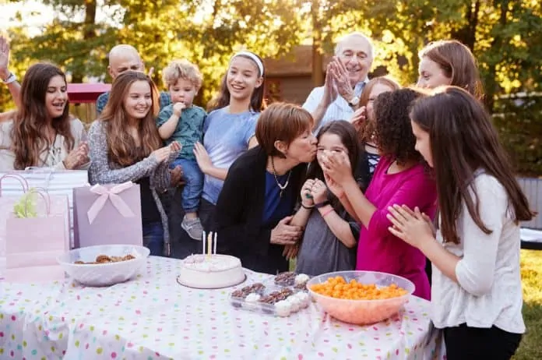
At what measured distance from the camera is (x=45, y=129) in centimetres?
314

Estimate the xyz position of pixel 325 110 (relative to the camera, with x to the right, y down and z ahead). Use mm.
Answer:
(340, -437, 3439)

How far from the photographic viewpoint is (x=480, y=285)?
166cm

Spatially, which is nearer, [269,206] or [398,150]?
[398,150]

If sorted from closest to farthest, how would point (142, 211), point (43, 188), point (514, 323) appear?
point (514, 323), point (43, 188), point (142, 211)

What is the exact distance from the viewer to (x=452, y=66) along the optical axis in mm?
2744

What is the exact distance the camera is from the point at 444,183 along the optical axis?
172 cm

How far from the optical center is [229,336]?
1.71 metres

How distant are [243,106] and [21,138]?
1269 mm

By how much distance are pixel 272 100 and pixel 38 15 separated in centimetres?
588

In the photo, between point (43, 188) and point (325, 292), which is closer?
point (325, 292)

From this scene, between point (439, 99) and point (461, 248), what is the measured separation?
0.48 m

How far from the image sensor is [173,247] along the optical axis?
133 inches

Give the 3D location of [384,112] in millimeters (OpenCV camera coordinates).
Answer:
(432, -257, 2090)

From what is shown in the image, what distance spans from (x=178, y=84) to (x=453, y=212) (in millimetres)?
2218

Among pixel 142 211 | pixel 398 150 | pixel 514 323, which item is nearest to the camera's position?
pixel 514 323

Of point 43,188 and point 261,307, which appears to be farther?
point 43,188

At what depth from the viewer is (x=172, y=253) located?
3385 millimetres

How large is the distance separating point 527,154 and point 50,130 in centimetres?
1090

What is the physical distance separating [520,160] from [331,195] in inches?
414

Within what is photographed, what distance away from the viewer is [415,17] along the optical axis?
1035 centimetres

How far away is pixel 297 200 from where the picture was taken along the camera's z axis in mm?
2721

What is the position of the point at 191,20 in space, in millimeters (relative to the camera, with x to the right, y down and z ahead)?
(-1695, -3382, 11641)
